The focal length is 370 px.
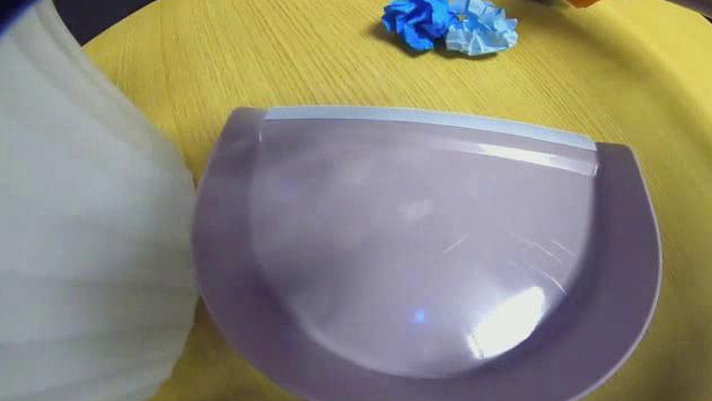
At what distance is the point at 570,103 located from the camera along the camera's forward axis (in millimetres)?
183

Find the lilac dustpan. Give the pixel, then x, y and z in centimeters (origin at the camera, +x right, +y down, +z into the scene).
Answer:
(419, 244), at (2.6, 2.1, 14.7)

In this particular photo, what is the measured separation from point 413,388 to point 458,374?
0.020 meters

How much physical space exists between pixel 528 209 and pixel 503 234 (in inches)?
0.72

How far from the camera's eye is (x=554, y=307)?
0.127 metres

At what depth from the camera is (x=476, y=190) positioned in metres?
0.152

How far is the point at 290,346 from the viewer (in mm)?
125

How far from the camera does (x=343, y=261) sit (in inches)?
5.81

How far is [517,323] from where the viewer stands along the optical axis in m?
0.127

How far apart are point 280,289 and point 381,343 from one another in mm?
50

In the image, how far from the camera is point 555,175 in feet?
0.493

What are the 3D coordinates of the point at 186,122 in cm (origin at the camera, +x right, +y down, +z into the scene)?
(-10.7, -6.0, 20.6)

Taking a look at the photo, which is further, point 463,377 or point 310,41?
point 310,41

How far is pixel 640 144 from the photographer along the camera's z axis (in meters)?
0.171

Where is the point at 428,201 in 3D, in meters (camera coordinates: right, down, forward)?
(0.031, 0.000, 0.153)

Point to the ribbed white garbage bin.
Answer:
(47, 278)

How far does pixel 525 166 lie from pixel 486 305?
0.245ft

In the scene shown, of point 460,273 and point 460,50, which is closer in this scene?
point 460,273

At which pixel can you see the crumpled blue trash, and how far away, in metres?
(460, 26), 0.186 metres
